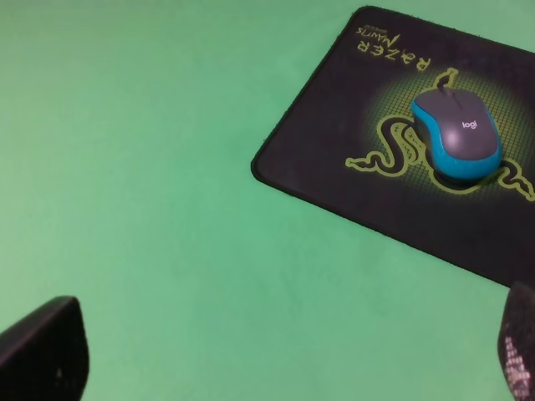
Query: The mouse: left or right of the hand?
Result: Right.
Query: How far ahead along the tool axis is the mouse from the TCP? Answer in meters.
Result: Roughly 0.292 metres.
